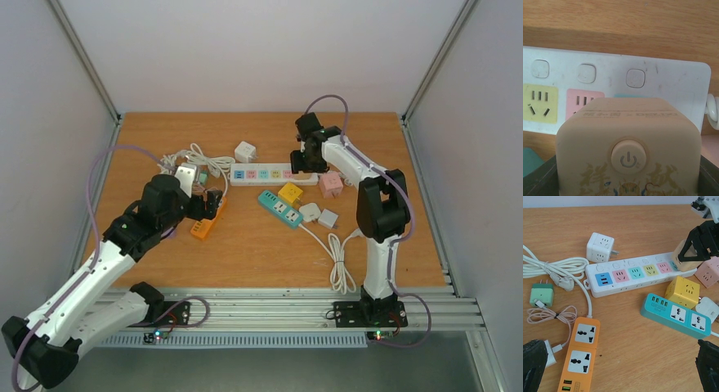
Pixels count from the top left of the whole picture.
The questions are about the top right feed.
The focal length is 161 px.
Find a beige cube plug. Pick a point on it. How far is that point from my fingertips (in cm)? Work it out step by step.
Where the fingertips would meet: at (628, 153), depth ≈ 9.5 cm
Beige cube plug: at (628, 151), depth ≈ 5.7 cm
Ahead = object depth - fingertip depth = 5.7 - 9.5 = -3.8 cm
Right of the fingertips ≈ 0.0 cm
Down from the fingertips ≈ -1.5 cm
Distance = sqrt(ahead^2 + right^2 + down^2) = sqrt((-3.8)^2 + 0.0^2 + (-1.5)^2) = 4.1 cm
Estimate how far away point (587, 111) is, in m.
0.074
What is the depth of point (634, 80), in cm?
13.4
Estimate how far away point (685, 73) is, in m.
0.130
